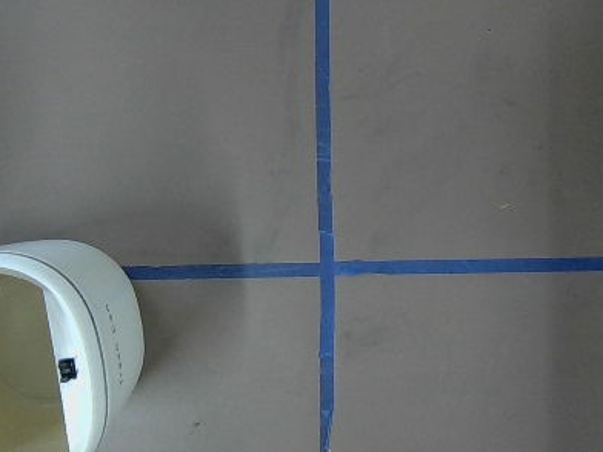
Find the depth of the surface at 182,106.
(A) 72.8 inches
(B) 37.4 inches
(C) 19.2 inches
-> (C)
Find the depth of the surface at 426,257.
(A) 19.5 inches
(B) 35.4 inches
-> (A)
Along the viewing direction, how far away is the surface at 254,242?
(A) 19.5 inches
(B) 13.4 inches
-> (A)
